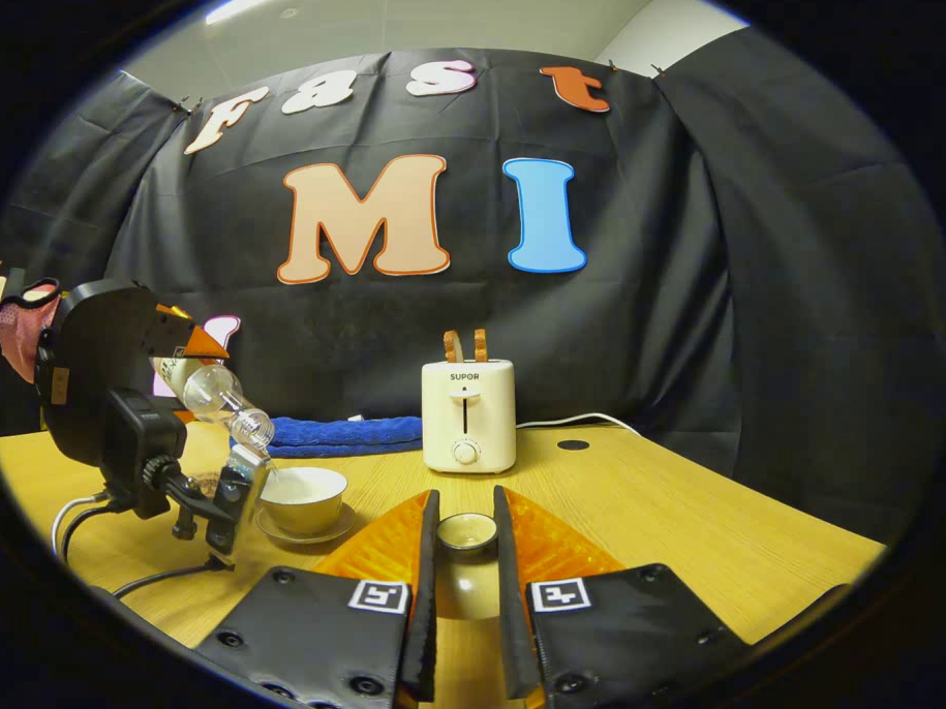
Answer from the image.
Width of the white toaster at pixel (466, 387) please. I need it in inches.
4.9 inches.

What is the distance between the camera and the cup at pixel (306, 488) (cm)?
24.7 centimetres.

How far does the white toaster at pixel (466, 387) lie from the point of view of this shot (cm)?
42.0 centimetres.

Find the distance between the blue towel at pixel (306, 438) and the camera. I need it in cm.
49.1 centimetres.

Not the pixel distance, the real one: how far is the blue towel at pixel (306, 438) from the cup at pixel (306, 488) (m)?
0.278 metres.

